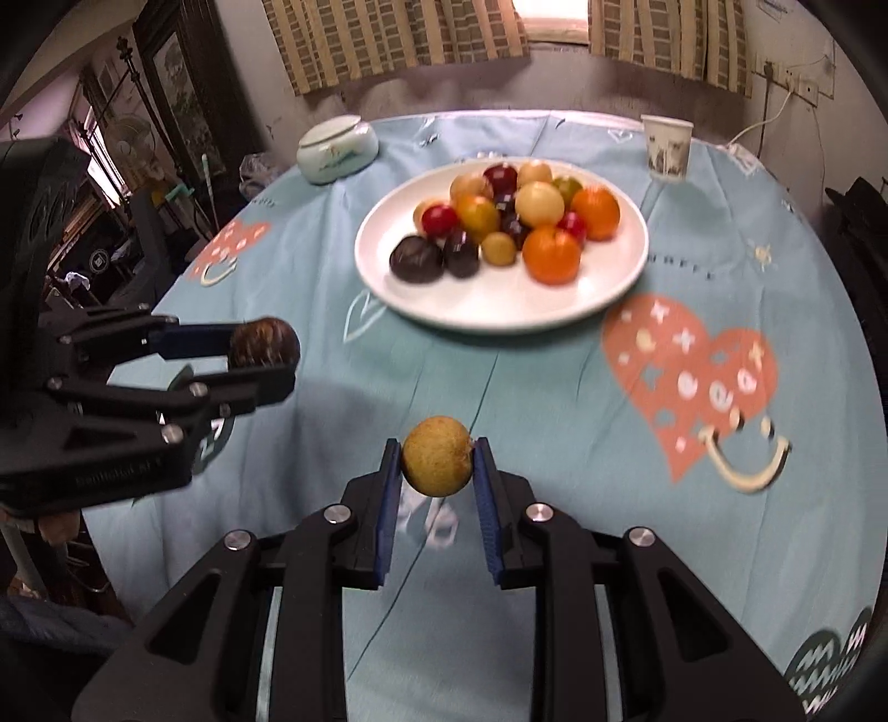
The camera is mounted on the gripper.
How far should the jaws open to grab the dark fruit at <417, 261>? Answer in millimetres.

44 millimetres

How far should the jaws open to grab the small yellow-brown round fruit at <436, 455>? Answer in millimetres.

24 millimetres

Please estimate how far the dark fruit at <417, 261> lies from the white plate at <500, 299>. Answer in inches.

2.8 inches

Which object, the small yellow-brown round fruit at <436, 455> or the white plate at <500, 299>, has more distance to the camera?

The white plate

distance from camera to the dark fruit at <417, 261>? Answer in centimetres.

25.9 centimetres

